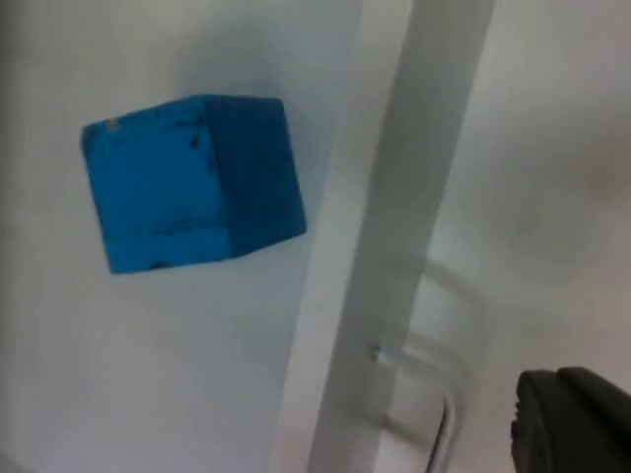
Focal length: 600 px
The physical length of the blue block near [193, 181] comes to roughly 3 inches.
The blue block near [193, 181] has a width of 2 inches.
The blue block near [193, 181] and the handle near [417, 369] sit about 4 inches from each other.
